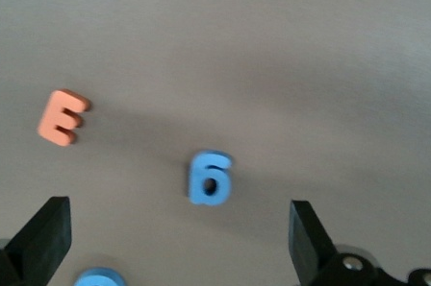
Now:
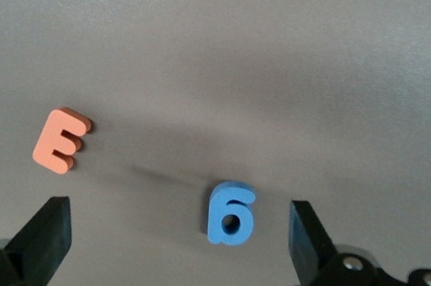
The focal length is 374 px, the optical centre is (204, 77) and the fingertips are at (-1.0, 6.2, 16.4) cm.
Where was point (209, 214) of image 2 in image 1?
[190, 178]
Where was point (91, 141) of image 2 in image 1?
[90, 118]
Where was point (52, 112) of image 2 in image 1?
[53, 92]
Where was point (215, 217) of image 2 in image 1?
[195, 180]
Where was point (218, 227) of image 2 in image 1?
[199, 190]
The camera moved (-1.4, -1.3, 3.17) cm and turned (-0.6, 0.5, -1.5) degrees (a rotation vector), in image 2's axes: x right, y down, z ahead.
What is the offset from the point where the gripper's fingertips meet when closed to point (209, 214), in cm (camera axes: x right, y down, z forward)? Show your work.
Same point in image 1: (190, 178)
Lens distortion: small
Corrected for the turn = (190, 178) rotated by (0.6, -0.5, 1.5) degrees = (184, 173)
Disparity in y = 173 - 214 = -41 px
Pixels from centre = 173 - 77 = 96 px
Depth = (focal length · move down - pixels from centre · move ahead) / disparity = (374 · (-1.3) - 96 · 3.17) / (-41) = (-486.2 - 304.32) / (-41) = -790.52 / (-41) = 19.3 cm
Right of the camera = (x - centre x) · depth / focal length = (209 - 204) · 19.3 / 374 = 0.3 cm
Down from the camera = (y - centre y) · depth / focal length = (214 - 77) · 19.3 / 374 = 7.1 cm
Offset = (right, down, depth) - fingertips = (0.3, 7.1, 19.3) - (-1.0, 6.2, 16.4) = (1.3, 0.9, 2.9) cm
Between the fingers? no
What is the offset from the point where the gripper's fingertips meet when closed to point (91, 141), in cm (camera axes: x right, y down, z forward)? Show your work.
Same point in image 1: (90, 118)
Lens distortion: small
Corrected for the turn = (90, 118) rotated by (0.6, -0.5, 1.5) degrees = (86, 111)
Disparity in y = 111 - 141 = -30 px
Pixels from centre = 111 - 77 = 34 px
Depth = (focal length · move down - pixels from centre · move ahead) / disparity = (374 · (-1.3) - 34 · 3.17) / (-30) = (-486.2 - 107.78) / (-30) = -593.98 / (-30) = 19.8 cm
Right of the camera = (x - centre x) · depth / focal length = (91 - 204) · 19.8 / 374 = -6.0 cm
Down from the camera = (y - centre y) · depth / focal length = (141 - 77) · 19.8 / 374 = 3.4 cm
Offset = (right, down, depth) - fingertips = (-6.0, 3.4, 19.8) - (-1.0, 6.2, 16.4) = (-5.0, -2.8, 3.4) cm
Between the fingers? no
